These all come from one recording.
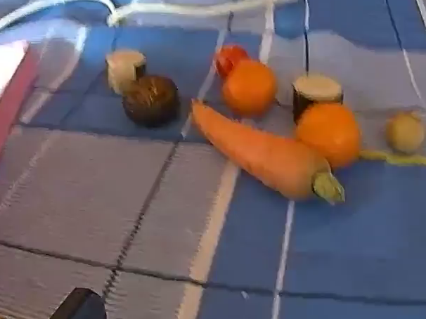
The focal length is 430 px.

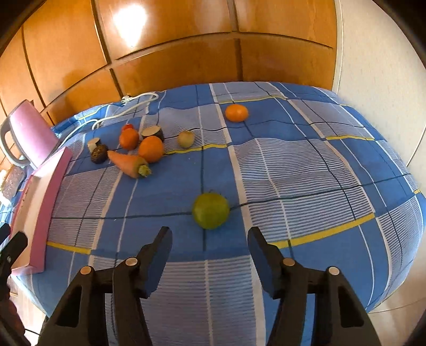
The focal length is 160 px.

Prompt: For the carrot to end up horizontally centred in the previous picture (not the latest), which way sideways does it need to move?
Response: left

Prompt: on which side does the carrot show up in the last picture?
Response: left

